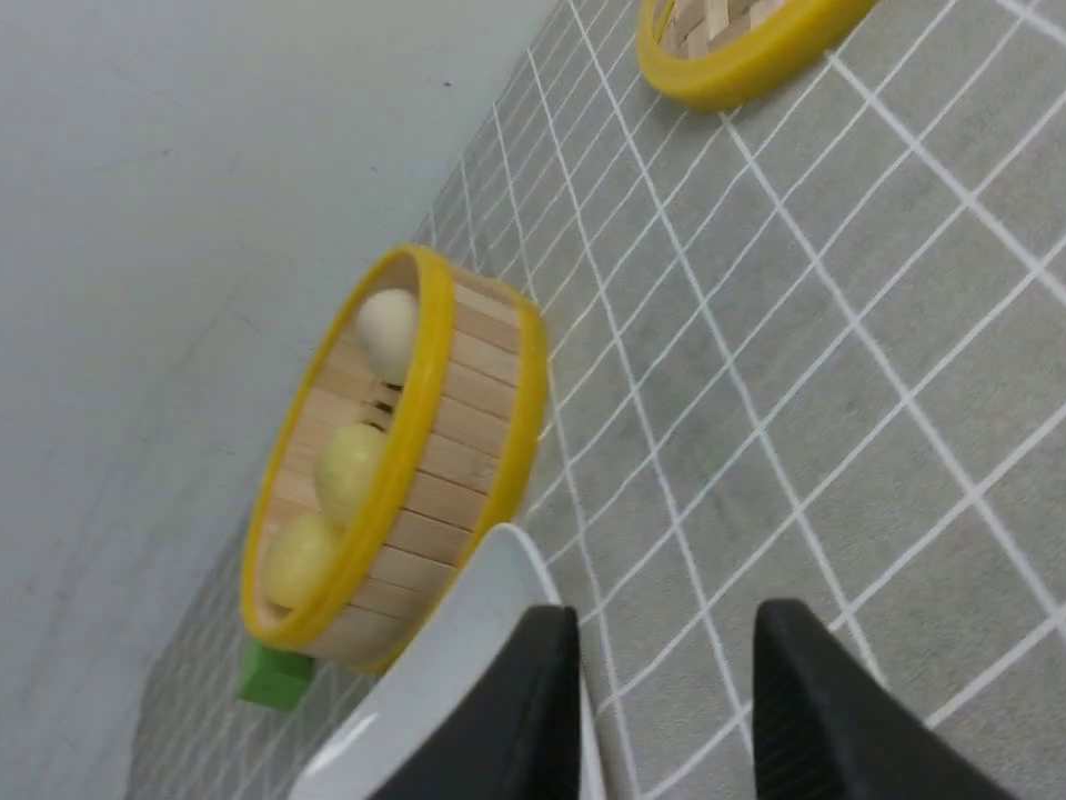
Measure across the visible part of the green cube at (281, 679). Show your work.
Physical span ≈ 4.2 cm
Endpoints: (240, 667), (307, 687)
Span in pixels = sqrt((307 - 240)^2 + (687 - 667)^2) = 70 px
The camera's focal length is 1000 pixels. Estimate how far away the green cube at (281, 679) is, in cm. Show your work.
Depth = focal length * physical span / span in pixels = 1000 * 4.2 / 70 = 60.0 cm
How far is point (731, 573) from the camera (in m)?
0.32
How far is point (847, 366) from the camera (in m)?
0.31
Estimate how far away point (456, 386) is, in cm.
45.4
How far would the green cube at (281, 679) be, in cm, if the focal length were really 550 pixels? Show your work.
Depth = focal length * physical span / span in pixels = 550 * 4.2 / 70 = 33.0 cm
